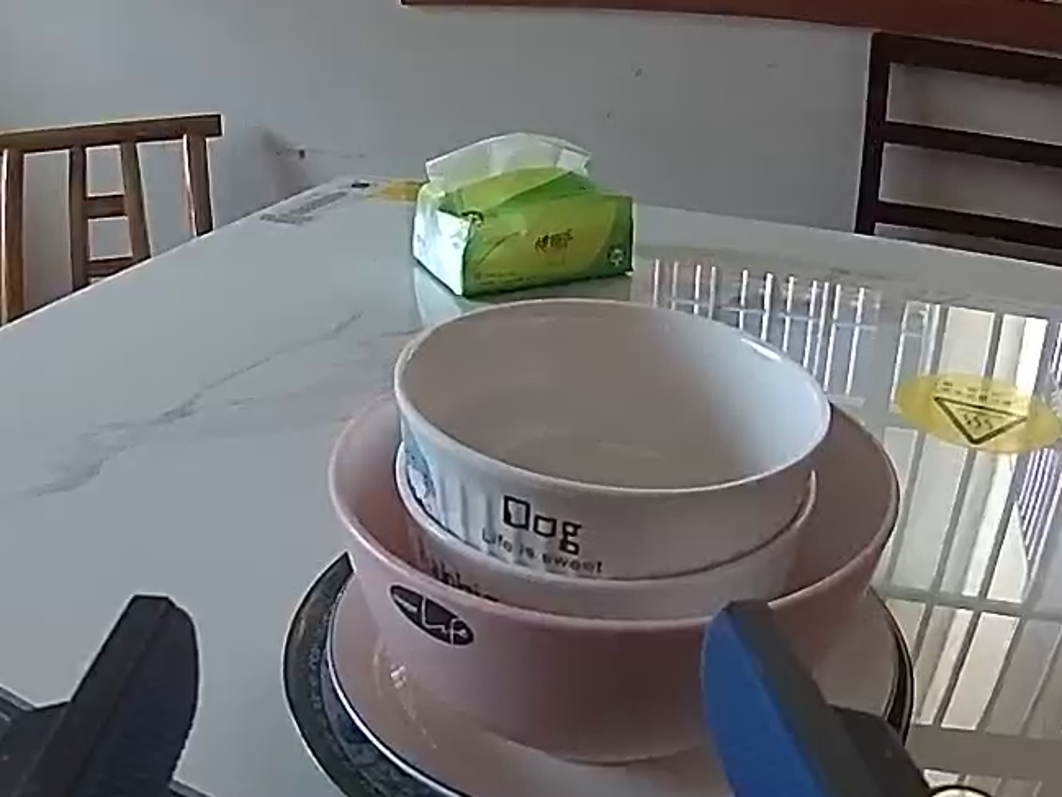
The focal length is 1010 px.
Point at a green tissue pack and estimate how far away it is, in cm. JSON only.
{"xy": [513, 211], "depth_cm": 66.5}
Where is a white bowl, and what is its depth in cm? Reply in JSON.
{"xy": [567, 434], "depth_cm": 29.4}
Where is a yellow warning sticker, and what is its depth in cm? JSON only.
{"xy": [949, 403], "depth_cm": 50.8}
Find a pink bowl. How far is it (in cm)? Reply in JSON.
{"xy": [567, 684], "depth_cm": 20.6}
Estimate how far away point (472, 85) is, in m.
1.474
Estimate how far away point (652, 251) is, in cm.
75.6
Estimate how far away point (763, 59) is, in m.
1.291
